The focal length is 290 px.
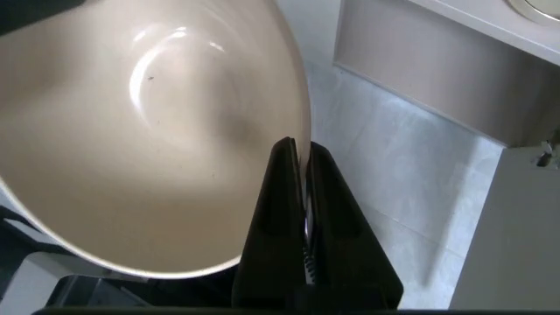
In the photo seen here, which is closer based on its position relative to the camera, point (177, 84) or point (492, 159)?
point (177, 84)

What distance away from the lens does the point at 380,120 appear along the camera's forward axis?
2.134ft

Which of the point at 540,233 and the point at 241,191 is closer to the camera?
the point at 241,191

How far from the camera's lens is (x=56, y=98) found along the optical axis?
0.16 metres

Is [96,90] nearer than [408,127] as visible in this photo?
Yes

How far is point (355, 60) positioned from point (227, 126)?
1.462 ft

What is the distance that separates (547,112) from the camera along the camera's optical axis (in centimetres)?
47.0

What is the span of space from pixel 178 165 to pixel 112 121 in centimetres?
4.8

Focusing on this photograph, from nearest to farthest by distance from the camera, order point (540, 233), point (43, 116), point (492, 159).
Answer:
1. point (43, 116)
2. point (540, 233)
3. point (492, 159)

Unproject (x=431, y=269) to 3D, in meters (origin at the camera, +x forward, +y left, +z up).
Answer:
(0.634, -0.343, -0.254)

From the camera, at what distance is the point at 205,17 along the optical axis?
15.6 cm

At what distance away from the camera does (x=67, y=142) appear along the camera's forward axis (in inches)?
6.27

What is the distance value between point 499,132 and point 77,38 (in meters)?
0.62

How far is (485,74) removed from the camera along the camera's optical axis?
0.51m

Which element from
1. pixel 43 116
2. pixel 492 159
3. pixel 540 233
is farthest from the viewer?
pixel 492 159

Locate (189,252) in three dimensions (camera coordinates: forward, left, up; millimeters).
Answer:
(148, 47, -50)

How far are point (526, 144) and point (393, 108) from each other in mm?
249

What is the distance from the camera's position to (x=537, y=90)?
494 millimetres

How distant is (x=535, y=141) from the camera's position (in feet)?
1.51

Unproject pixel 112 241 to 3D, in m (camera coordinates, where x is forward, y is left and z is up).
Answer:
(0.148, 0.088, -0.044)

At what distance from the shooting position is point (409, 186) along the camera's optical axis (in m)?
0.64

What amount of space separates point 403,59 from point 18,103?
558 millimetres

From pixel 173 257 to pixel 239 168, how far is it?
60mm
